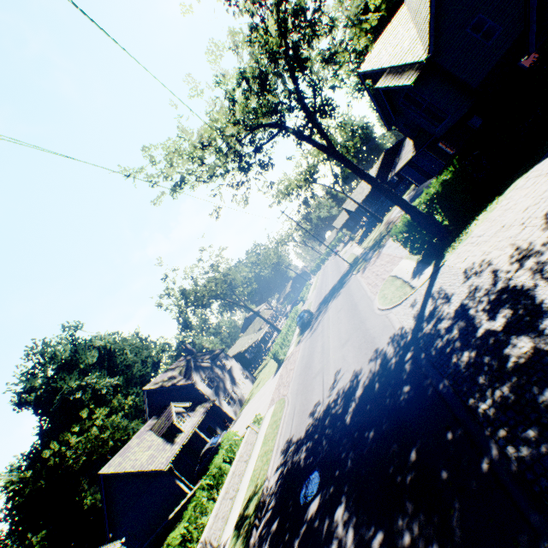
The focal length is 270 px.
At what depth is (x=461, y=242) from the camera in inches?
482

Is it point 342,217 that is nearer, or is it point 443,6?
point 443,6

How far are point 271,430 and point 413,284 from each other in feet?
39.7

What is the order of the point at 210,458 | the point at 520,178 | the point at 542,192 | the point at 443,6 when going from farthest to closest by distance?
1. the point at 210,458
2. the point at 443,6
3. the point at 520,178
4. the point at 542,192

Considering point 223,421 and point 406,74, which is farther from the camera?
point 223,421

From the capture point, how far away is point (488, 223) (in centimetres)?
1133

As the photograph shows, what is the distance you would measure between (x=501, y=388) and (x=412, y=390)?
2765mm

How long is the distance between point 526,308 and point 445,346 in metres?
2.24

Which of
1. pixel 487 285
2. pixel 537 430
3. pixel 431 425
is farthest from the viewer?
pixel 487 285

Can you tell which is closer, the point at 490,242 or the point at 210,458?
the point at 490,242

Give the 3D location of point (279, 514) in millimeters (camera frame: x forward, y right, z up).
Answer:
(9766, 198, -8560)

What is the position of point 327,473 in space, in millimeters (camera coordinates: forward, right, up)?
(8945, 1747, -6499)

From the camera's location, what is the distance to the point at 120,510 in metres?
25.5

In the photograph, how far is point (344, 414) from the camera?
10.6 metres

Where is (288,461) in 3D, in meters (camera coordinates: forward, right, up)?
(12.06, 0.66, -8.27)

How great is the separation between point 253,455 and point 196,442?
15695mm

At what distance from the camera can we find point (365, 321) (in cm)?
1633

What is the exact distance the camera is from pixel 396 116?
2164cm

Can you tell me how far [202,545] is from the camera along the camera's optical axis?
471 inches

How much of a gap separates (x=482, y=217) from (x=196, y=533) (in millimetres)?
20132

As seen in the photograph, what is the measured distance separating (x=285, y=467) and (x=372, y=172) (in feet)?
165

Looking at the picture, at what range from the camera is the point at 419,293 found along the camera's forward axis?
1222 cm

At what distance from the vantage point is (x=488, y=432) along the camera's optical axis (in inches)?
206
